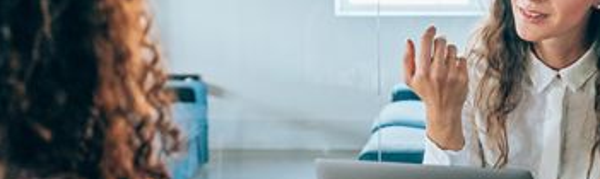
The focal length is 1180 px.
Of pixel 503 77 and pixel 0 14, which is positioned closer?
pixel 0 14

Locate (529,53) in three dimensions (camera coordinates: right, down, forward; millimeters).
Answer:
(405, -63, 2061)

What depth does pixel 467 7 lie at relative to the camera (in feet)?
11.6

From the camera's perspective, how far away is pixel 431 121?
1.92 metres

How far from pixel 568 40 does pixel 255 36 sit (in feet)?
5.74

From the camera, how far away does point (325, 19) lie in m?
3.67

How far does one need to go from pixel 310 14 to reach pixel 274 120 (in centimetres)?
38

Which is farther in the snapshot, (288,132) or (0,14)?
(288,132)

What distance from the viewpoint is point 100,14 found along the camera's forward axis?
994 millimetres

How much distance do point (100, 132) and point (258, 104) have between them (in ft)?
9.21

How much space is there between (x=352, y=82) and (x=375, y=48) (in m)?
0.14

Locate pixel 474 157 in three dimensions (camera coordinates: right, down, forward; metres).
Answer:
(0.30, 0.12, 2.02)

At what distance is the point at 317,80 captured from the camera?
3.75 m

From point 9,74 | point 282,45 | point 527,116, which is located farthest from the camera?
point 282,45

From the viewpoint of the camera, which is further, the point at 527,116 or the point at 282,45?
the point at 282,45

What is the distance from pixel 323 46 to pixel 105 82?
271cm

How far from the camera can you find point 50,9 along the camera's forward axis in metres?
0.96

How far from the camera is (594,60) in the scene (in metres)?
2.02

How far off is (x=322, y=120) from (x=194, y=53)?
0.46m

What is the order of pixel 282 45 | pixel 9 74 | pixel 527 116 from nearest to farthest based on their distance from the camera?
pixel 9 74 → pixel 527 116 → pixel 282 45

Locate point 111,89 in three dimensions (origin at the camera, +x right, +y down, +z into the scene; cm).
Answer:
(-16, 0, 102)

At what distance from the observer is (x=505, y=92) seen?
2.03 m

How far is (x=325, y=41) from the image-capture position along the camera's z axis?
3.69 m
